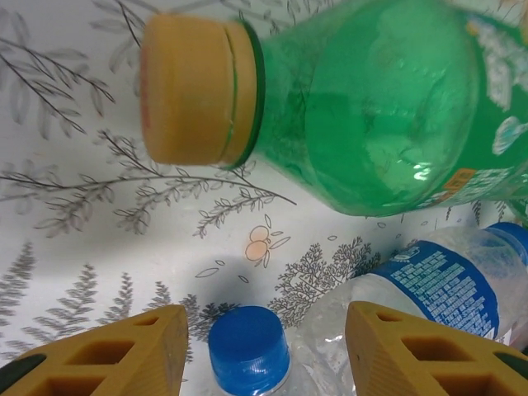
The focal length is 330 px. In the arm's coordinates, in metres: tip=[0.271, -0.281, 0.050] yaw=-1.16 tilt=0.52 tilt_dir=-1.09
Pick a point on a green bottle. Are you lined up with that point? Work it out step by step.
Green bottle: at (371, 108)
Going straight down, the gripper lands at: (215, 253)
Offset right in the image ≈ 0.020 m
Offset up in the image ≈ 0.059 m
Image right, in the arm's axes = (cos(yaw), sin(yaw)) = (cos(-1.16), sin(-1.16)) = (0.399, -0.917)
Image up, in the arm's axes = (-sin(yaw), cos(yaw)) = (0.917, 0.399)
Move = offset right × image right + offset up × image up = 0.020 × (0.399, -0.917) + 0.059 × (0.917, 0.399) = (0.062, 0.005) m
Goal = tip + move = (0.271, -0.281) + (0.062, 0.005) = (0.333, -0.276) m
Distance to move = √(0.062² + 0.005²) = 0.062 m
Lined up (within 0.02 m)? 0.062 ≥ 0.02, so no
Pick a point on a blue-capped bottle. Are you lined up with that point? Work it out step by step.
Blue-capped bottle: at (248, 354)
Going straight down, the gripper lands at: (215, 253)
Offset right in the image ≈ 0.000 m
Offset up in the image ≈ -0.026 m
Image right, in the arm's axes = (cos(yaw), sin(yaw)) = (cos(-1.16), sin(-1.16)) = (0.399, -0.917)
Image up, in the arm's axes = (-sin(yaw), cos(yaw)) = (0.917, 0.399)
Move = offset right × image right + offset up × image up = 0.000 × (0.399, -0.917) + (-0.026) × (0.917, 0.399) = (-0.024, -0.010) m
Goal = tip + move = (0.271, -0.281) + (-0.024, -0.010) = (0.247, -0.291) m
Distance to move = √((-0.024)² + (-0.010)²) = 0.026 m
Lined up (within 0.02 m)? 0.026 ≥ 0.02, so no
